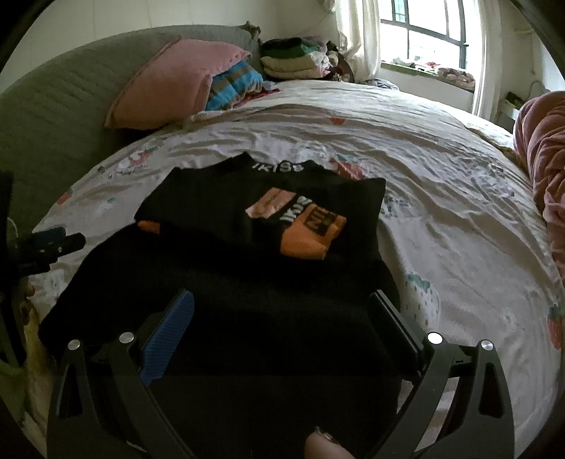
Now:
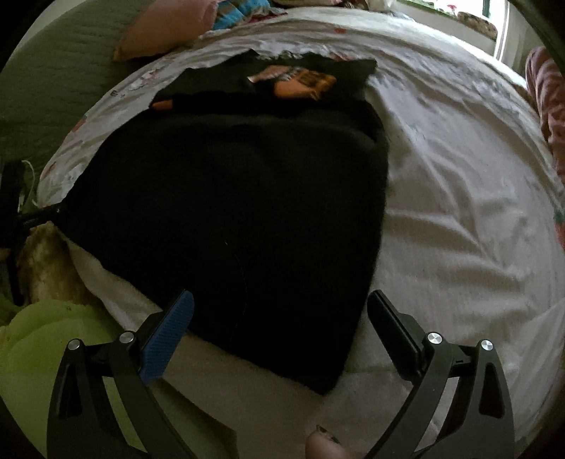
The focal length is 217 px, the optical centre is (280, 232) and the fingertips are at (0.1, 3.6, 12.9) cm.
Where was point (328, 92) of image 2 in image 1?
[336, 239]
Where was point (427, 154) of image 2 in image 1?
[439, 329]
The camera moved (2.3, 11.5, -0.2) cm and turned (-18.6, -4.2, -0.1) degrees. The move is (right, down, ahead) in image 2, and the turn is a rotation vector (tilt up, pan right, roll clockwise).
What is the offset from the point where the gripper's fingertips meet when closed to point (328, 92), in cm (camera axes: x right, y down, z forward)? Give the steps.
Match in image 1: (336, 239)
Lens distortion: too large to triangulate
Depth ≈ 23.2 cm
Right of the camera ≈ 6.1 cm
Down from the camera ≈ -18.0 cm
From the fingertips = (right, down, depth) - fingertips = (6.1, -18.0, 23.2) - (0.1, 3.6, 12.9) = (6.0, -21.6, 10.3) cm
If I closed now, would that point be between the fingertips? no
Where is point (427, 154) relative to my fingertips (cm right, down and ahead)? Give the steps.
Match in image 1: (439, 329)
Lens distortion: too large to triangulate
Depth ≈ 16.1 cm
Right of the camera ≈ 13.8 cm
Down from the camera ≈ -7.4 cm
From the fingertips = (right, down, depth) - fingertips = (13.8, -7.4, 16.1) - (0.1, 3.6, 12.9) = (13.7, -11.0, 3.2) cm
If I closed now, would that point be between the fingertips? no
